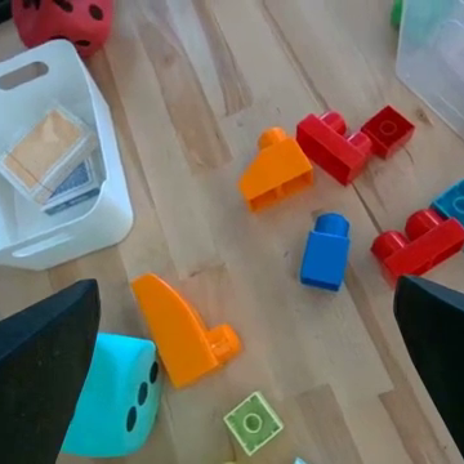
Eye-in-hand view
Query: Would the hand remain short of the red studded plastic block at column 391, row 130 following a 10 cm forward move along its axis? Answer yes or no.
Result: yes
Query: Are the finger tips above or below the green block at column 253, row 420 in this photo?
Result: above
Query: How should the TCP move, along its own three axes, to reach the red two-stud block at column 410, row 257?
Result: right: 13.1 cm / down: 7.1 cm / forward: 19.0 cm
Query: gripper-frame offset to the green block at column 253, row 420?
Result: right: 1.5 cm / down: 18.5 cm / forward: 14.7 cm
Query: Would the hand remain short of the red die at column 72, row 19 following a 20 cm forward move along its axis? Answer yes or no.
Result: yes
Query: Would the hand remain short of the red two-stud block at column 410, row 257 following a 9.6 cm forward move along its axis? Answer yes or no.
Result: yes
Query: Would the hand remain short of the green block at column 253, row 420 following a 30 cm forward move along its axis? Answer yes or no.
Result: no
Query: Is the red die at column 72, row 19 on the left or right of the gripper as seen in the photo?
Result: left
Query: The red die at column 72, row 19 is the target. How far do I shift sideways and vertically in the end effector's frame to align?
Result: left: 16.2 cm / up: 10.9 cm
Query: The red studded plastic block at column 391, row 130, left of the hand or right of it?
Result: right
